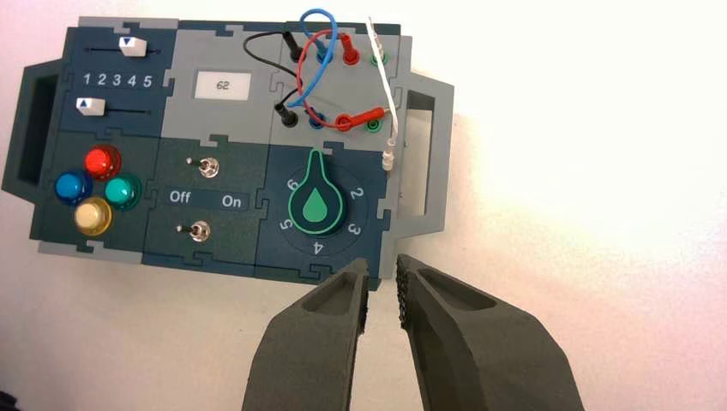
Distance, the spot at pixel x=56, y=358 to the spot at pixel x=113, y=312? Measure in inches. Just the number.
3.3
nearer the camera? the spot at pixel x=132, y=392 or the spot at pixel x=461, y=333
spot at pixel x=461, y=333
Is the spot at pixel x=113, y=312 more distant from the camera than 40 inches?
Nope
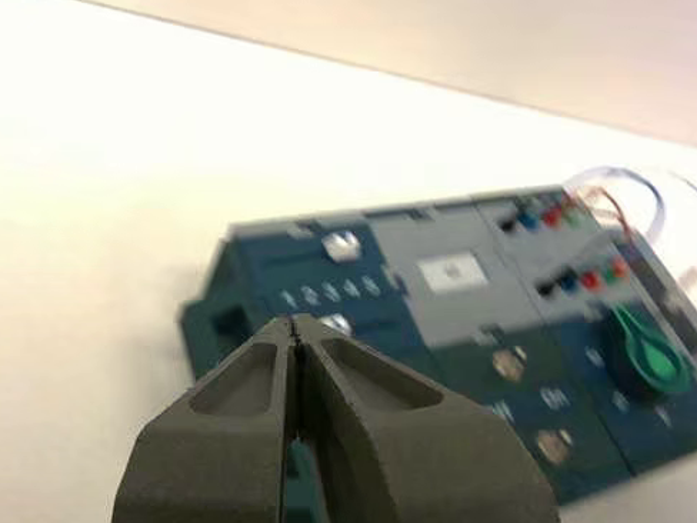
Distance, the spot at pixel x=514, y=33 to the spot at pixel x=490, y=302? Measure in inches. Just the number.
13.4
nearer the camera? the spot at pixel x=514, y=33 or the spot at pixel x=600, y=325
spot at pixel x=600, y=325
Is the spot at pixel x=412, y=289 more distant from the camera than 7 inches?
Yep
